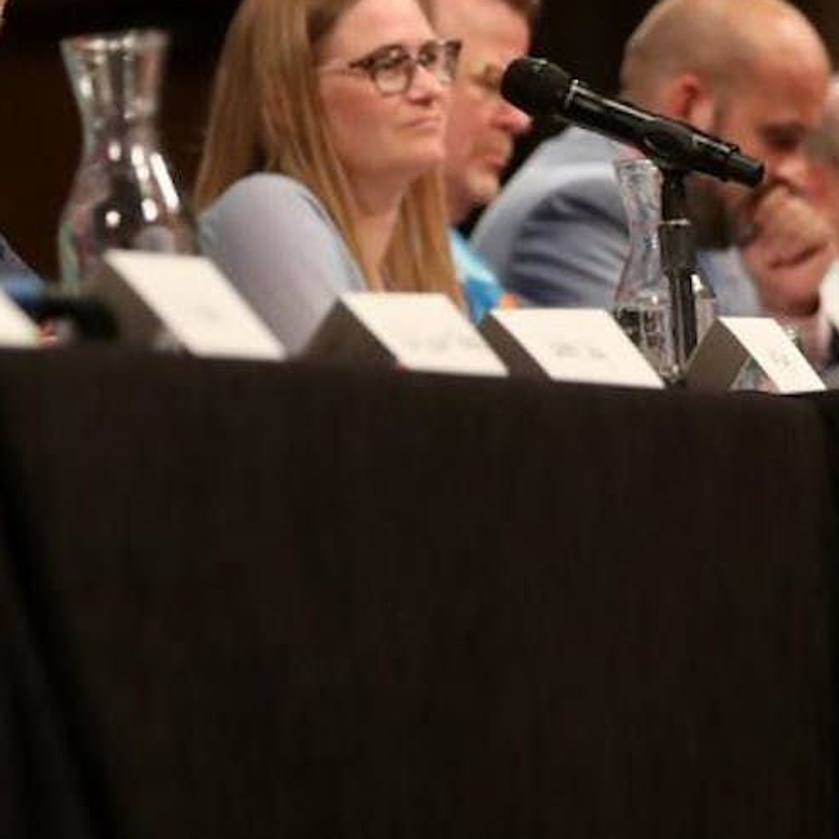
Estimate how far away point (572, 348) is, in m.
4.859
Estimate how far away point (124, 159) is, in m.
4.723
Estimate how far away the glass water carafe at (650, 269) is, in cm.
629.7
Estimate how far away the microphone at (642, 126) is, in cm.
603.1
